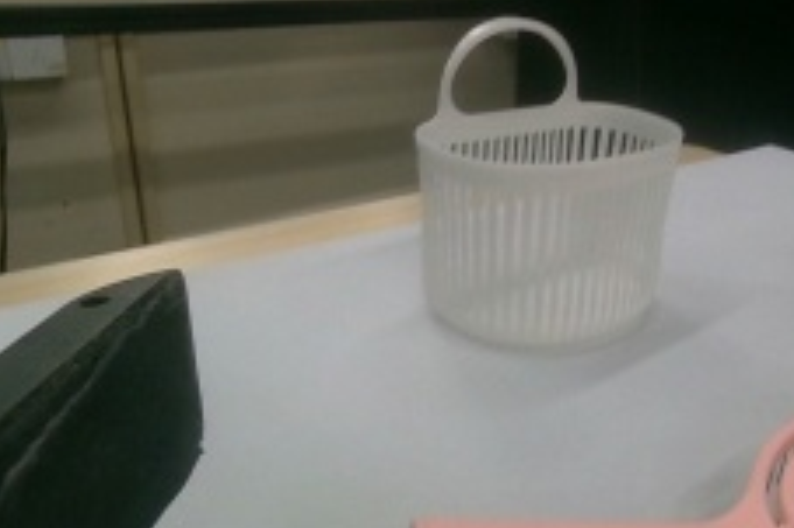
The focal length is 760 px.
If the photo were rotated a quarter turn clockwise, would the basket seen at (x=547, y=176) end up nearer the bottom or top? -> bottom
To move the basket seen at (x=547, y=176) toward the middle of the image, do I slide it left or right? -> left
